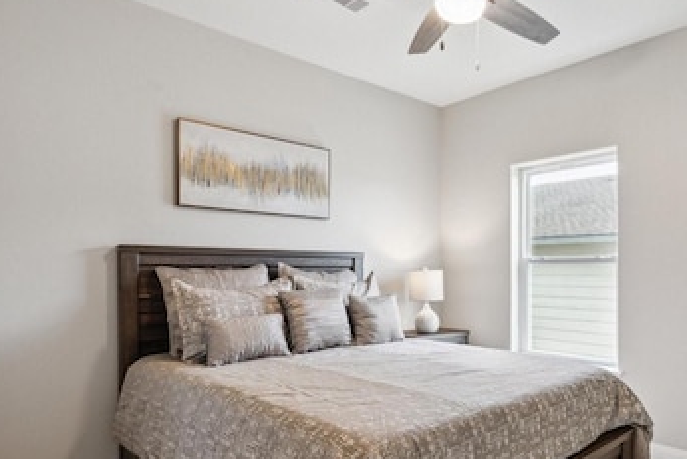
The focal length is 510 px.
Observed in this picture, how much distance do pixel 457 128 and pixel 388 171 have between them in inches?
31.5

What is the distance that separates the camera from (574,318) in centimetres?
348

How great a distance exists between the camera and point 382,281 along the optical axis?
165 inches

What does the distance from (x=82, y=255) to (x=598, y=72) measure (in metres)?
3.38

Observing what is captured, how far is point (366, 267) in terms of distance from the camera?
411cm

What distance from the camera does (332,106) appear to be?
4006mm

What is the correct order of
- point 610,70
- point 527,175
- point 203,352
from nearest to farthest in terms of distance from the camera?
point 203,352, point 610,70, point 527,175

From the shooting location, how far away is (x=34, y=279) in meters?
2.89

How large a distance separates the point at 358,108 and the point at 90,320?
7.71 feet

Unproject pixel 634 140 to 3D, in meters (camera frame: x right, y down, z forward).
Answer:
(1.94, -0.60, 3.08)

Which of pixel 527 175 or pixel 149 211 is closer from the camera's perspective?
pixel 149 211

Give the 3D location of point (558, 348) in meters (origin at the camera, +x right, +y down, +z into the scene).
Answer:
(1.68, 0.92, 3.59)

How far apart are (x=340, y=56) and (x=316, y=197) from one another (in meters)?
1.00

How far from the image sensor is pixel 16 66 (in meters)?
2.94

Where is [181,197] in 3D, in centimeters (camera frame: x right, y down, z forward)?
(-90, -17, 331)

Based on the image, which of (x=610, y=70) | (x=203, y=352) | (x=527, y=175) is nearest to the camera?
(x=203, y=352)

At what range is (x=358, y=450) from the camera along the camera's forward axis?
1380 millimetres

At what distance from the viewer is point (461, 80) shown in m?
4.01

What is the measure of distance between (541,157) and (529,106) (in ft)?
1.46

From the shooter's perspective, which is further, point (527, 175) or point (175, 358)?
point (527, 175)

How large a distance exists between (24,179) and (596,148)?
333 cm

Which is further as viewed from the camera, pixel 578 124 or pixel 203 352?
pixel 578 124

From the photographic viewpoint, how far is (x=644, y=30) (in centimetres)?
295
